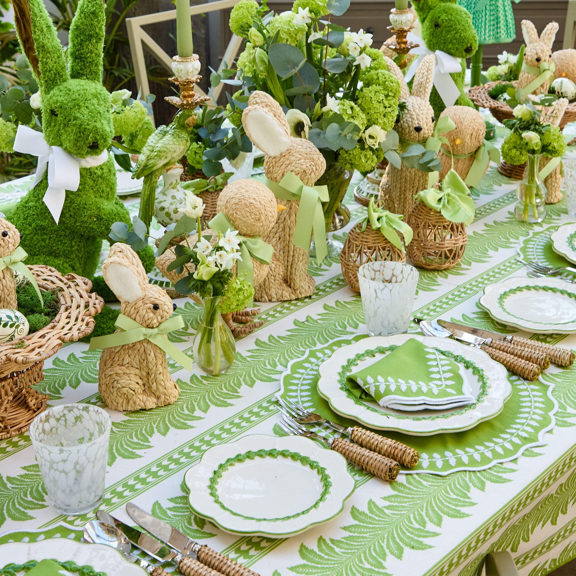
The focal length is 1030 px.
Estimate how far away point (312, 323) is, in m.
1.737
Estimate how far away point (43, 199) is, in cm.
160.4
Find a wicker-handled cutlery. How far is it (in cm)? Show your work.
Position in the image: (356, 435)
Endpoints: (277, 400), (418, 459)
Size in the image = sqrt((418 - 277)^2 + (459 - 400)^2) = 153 px
Physical size ≈ 20.7 cm
Distance from the camera = focal length * physical size / size in the image = 1030 * 20.7 / 153 = 139.4 cm
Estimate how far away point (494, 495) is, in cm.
133.4
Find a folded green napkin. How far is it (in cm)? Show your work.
Position in the image: (413, 379)
Endpoints: (346, 378), (468, 383)
Size in the image = sqrt((468 - 346)^2 + (383 - 378)^2) = 122 px
Physical size ≈ 17.7 cm
Distance from the camera = focal length * physical size / size in the image = 1030 * 17.7 / 122 = 149.4 cm
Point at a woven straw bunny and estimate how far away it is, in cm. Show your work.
Position in the image: (276, 167)
Endpoints: (267, 94), (292, 298)
Size in the image = sqrt((292 - 267)^2 + (298 - 94)^2) = 206 px
Physical size ≈ 34.0 cm
Distance from the camera = focal length * physical size / size in the image = 1030 * 34.0 / 206 = 170.0 cm
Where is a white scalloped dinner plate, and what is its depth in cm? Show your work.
Position in the image: (419, 420)
Endpoints: (319, 380), (511, 392)
Size in the image = sqrt((511 - 319)^2 + (392 - 380)^2) = 192 px
Physical size ≈ 27.8 cm
Distance from the camera = focal length * physical size / size in the image = 1030 * 27.8 / 192 = 149.1 cm
